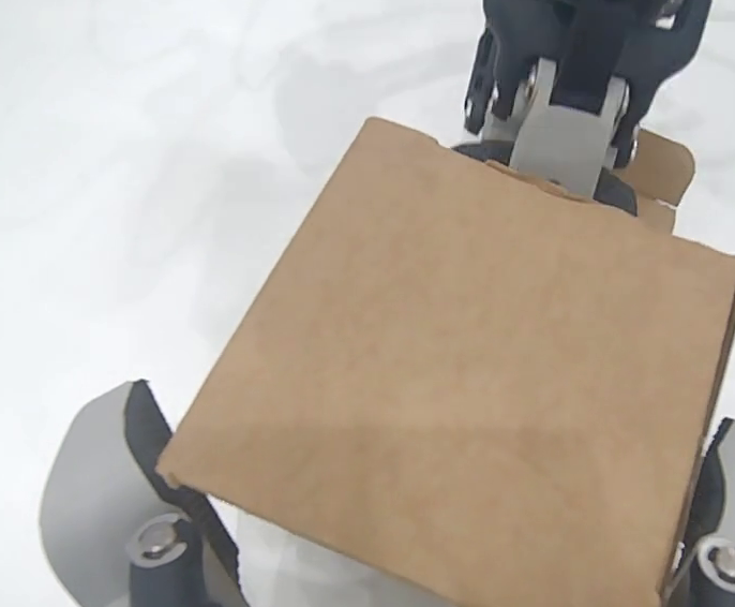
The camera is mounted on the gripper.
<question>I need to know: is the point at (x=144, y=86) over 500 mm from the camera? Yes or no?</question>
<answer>no</answer>
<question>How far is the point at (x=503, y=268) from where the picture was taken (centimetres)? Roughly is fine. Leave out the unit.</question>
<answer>10</answer>
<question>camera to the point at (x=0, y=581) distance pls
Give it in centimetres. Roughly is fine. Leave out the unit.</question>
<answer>15</answer>
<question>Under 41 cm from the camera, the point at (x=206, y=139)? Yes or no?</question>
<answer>yes</answer>
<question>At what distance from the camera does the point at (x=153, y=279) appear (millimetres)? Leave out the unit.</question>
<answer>200</answer>
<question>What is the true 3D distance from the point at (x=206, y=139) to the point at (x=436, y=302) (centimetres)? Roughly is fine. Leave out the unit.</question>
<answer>17</answer>
